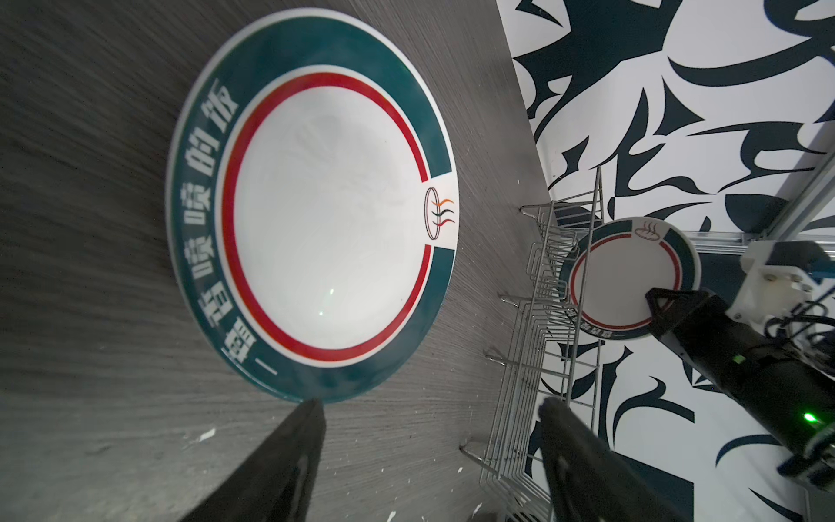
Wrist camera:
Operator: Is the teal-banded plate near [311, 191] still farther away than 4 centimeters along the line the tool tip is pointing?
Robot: yes
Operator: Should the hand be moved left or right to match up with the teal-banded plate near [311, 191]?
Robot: left
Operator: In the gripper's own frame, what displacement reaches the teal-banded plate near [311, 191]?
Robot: 6.4 centimeters left / 4.2 centimeters up / 10.0 centimeters forward
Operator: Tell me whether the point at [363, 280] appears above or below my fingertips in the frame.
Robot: above
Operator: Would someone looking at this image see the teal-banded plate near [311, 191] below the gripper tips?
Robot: no
